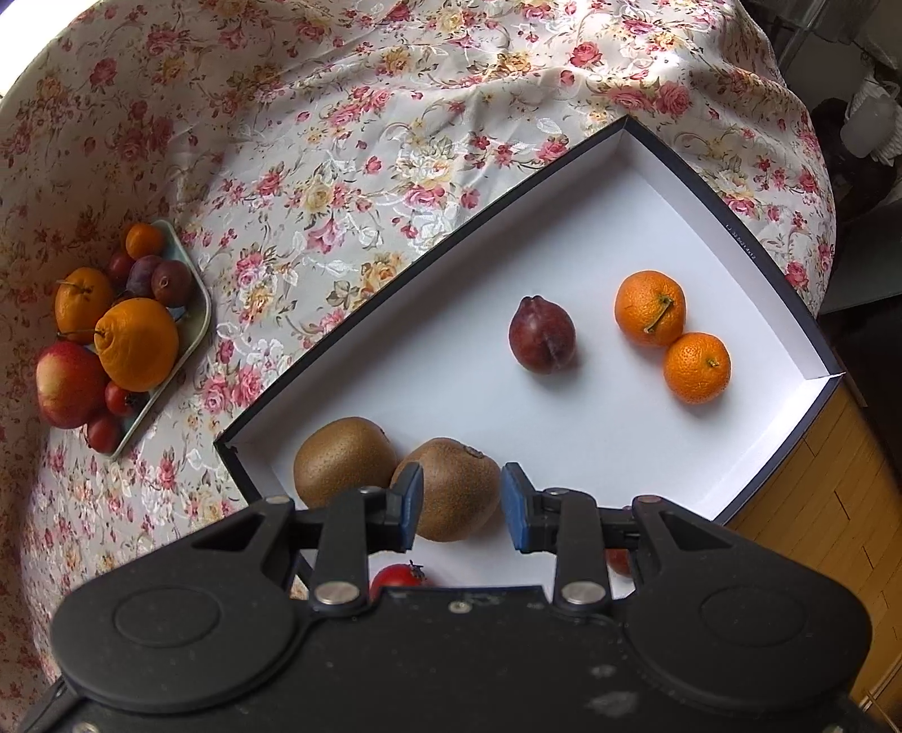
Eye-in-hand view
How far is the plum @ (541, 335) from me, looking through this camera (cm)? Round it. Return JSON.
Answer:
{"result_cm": 21}
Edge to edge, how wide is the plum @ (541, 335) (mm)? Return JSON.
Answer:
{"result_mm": 36}
